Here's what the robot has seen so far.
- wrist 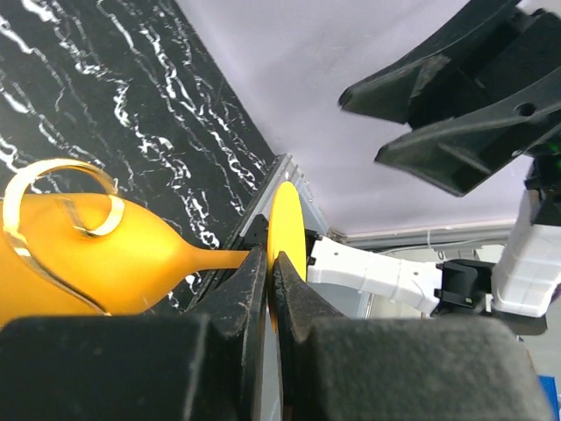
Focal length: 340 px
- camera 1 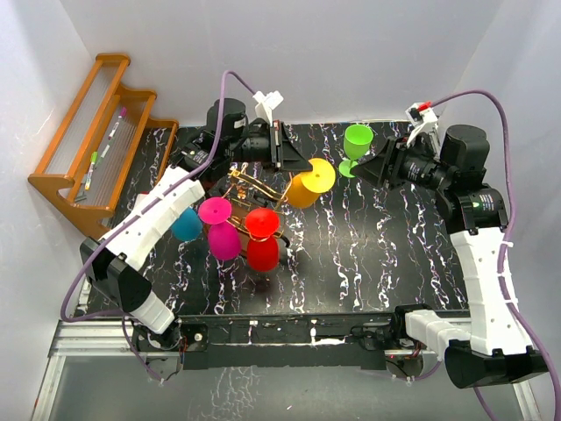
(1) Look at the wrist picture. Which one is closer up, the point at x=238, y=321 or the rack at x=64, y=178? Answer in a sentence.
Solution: Of the point at x=238, y=321 and the rack at x=64, y=178, nearest the camera position is the point at x=238, y=321.
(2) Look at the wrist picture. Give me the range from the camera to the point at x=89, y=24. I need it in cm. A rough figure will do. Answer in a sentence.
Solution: The point at x=89, y=24 sits 45 centimeters from the camera.
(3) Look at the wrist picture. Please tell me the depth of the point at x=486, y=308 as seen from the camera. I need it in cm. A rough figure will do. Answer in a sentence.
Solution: The estimated depth of the point at x=486, y=308 from the camera is 47 centimeters.
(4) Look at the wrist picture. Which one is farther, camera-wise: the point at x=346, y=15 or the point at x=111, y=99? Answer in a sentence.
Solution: Of the two, the point at x=346, y=15 and the point at x=111, y=99, the farther is the point at x=346, y=15.
